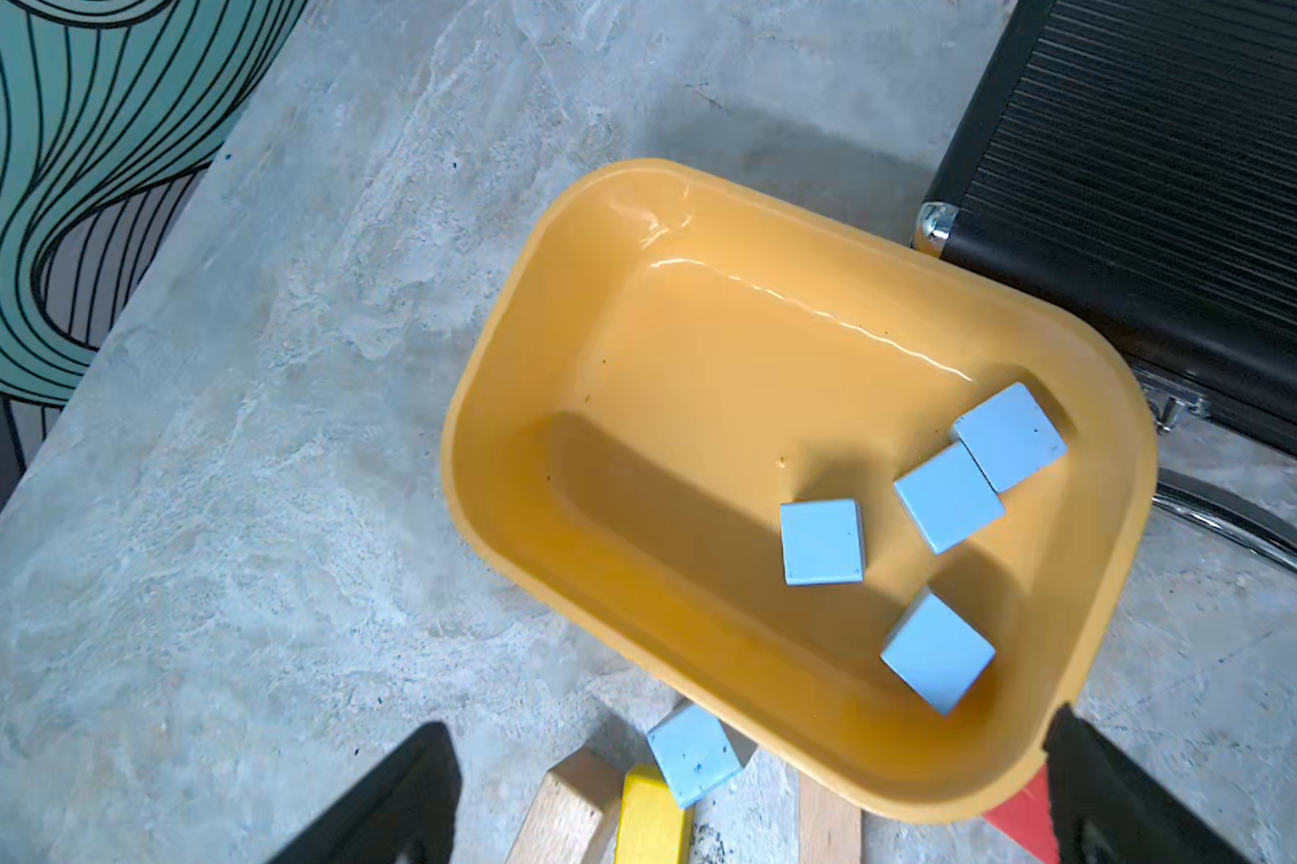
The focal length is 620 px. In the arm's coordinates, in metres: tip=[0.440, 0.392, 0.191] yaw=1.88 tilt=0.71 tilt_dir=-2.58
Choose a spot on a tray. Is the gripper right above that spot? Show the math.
Tray: at (500, 431)
Going straight down, the gripper lands at: (829, 628)
Error right in the image: about -0.140 m
Error up in the image: about 0.077 m
Image right, in the arm's axes = (cos(yaw), sin(yaw)) = (cos(1.88), sin(1.88)) = (-0.304, 0.953)
Image up, in the arm's axes = (-sin(yaw), cos(yaw)) = (-0.953, -0.304)
Move = error right * image right + error up * image up = -0.140 * (-0.304, 0.953) + 0.077 * (-0.953, -0.304) = (-0.031, -0.157) m
Goal = tip + move = (0.440, 0.392) + (-0.031, -0.157) = (0.409, 0.235) m
Length of the move = sqrt((-0.031)^2 + (-0.157)^2) = 0.160 m
Lined up (within 0.02 m)? 0.160 >= 0.02, so no
